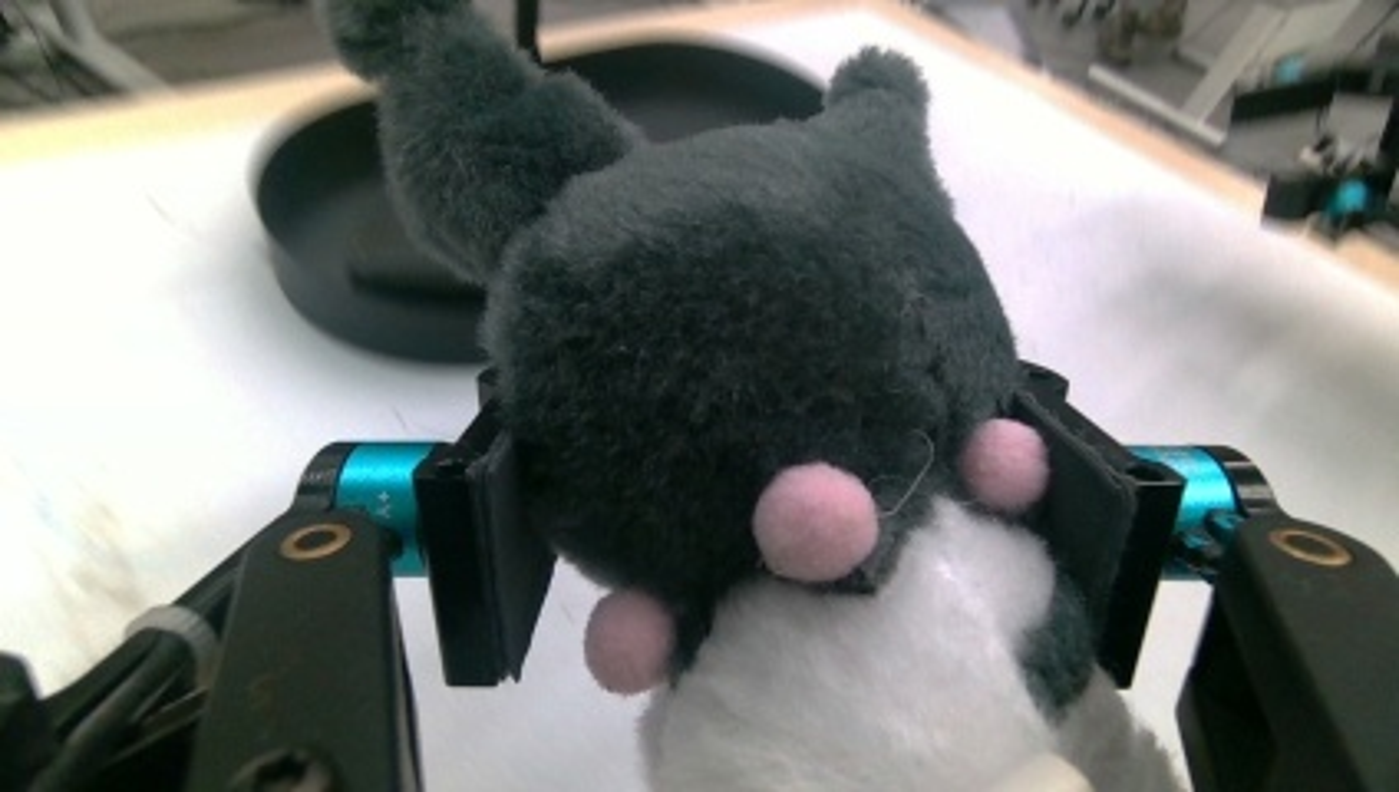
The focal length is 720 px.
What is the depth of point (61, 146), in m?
0.30
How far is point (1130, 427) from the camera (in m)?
0.30
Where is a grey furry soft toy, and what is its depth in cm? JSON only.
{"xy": [750, 341], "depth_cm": 7.4}
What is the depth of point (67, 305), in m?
0.24
